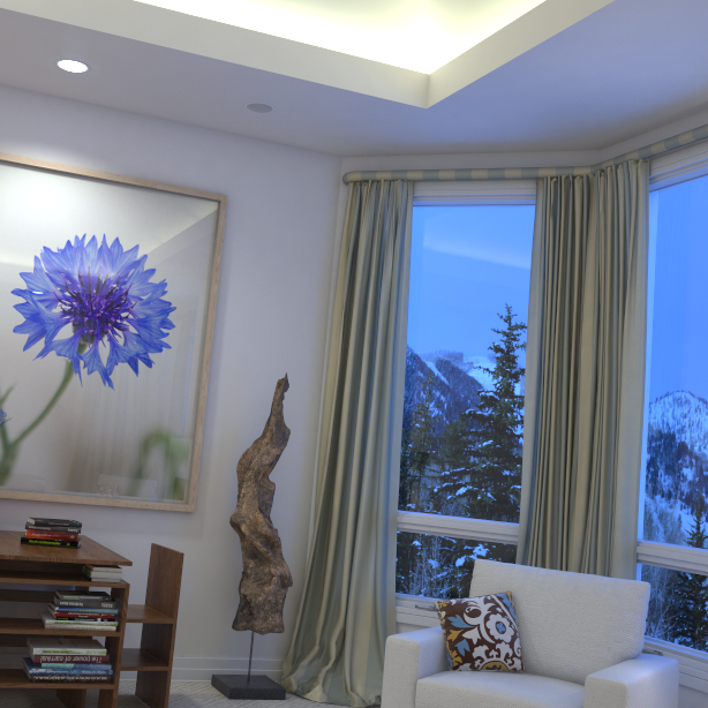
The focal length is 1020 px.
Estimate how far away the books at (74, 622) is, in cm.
358.4
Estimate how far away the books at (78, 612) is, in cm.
357.9
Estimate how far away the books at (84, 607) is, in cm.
358.8
